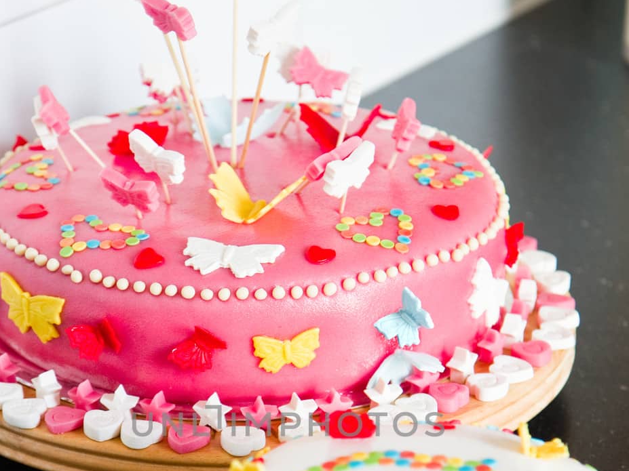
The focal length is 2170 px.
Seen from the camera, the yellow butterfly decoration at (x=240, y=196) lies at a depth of 1204 millimeters.
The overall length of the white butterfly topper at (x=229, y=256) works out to 52 millimeters.
